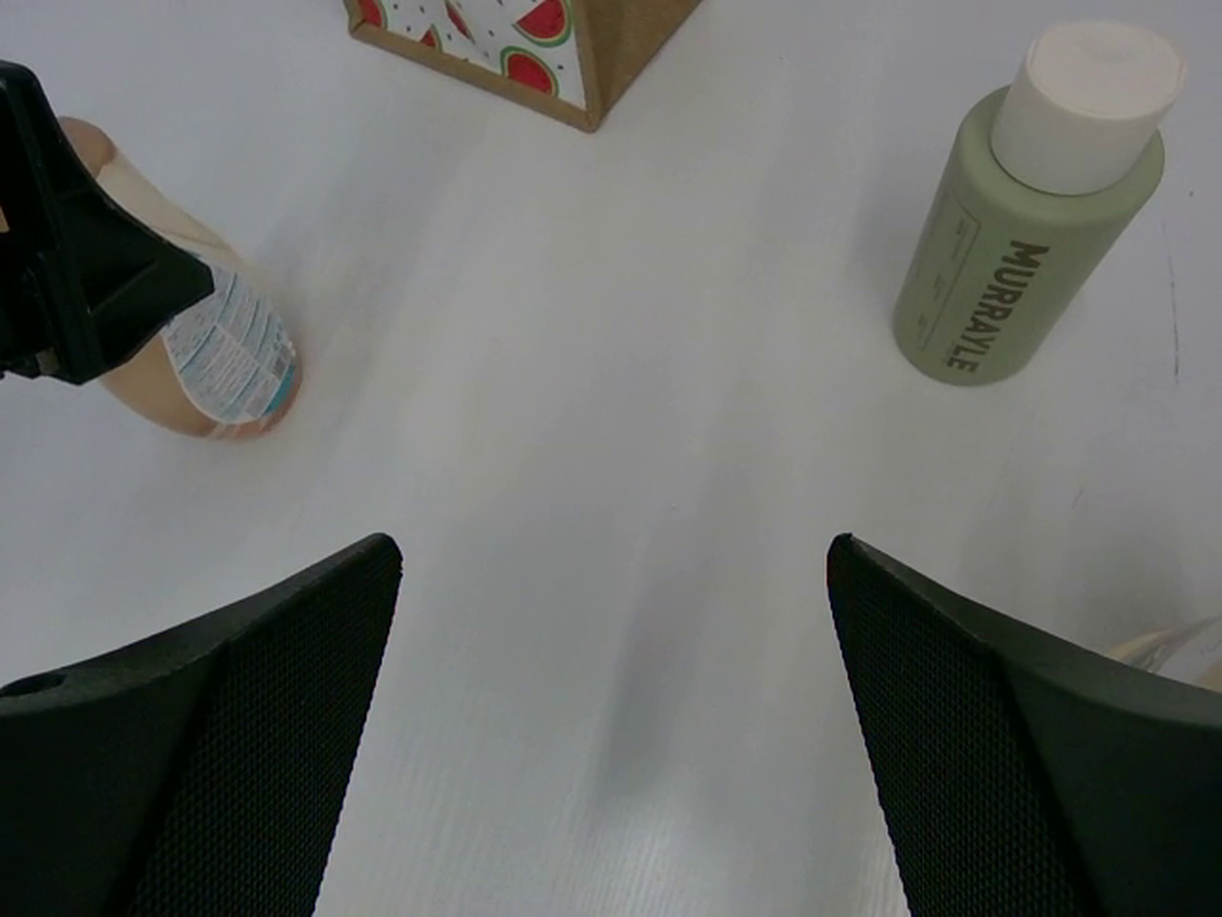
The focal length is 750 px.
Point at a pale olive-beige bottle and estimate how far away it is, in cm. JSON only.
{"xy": [1054, 163], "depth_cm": 24.7}
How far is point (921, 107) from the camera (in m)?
0.43
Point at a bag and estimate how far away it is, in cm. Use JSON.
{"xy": [562, 58], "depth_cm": 43.5}
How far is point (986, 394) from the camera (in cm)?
35.8
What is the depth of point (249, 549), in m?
0.38
